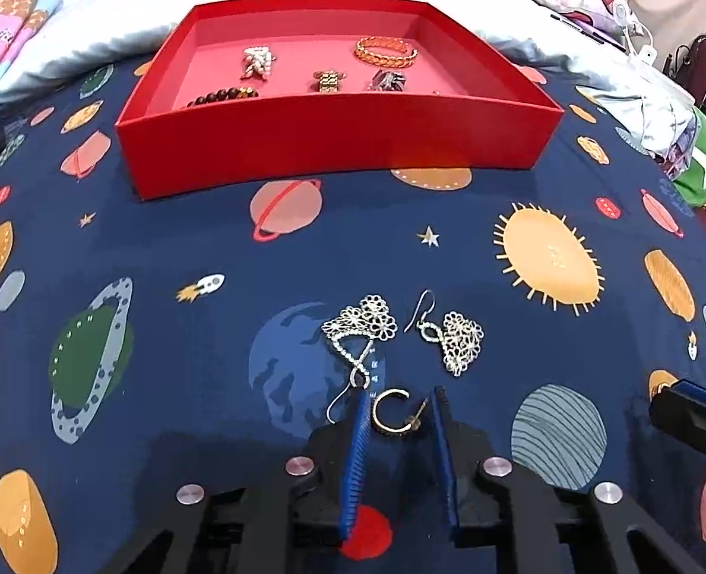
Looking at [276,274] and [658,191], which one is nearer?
[276,274]

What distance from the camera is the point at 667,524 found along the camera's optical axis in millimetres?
95

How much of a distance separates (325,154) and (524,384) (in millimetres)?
142

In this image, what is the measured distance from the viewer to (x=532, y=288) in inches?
6.31

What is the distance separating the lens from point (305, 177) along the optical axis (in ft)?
0.599

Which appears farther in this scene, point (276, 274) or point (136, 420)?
point (276, 274)

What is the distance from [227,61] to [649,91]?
25.77 inches

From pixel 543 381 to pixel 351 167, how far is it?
0.141 meters

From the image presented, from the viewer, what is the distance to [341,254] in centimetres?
15.9

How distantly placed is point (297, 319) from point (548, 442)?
0.112 m

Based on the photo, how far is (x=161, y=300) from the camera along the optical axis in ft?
0.459

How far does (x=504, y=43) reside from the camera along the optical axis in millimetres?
344

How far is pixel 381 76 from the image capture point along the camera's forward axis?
0.230 metres

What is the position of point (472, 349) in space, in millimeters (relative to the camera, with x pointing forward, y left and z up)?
(140, -48, -25)

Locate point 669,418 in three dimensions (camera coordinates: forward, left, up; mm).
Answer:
(101, -129, -54)

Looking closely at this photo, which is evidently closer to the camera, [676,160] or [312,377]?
[312,377]

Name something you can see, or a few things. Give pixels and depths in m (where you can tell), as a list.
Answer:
- gold bracelet (385, 50)
- gold hoop earring (390, 413)
- red tray (339, 136): 0.168 m
- dark bead bracelet (222, 95)

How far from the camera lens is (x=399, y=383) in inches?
5.16
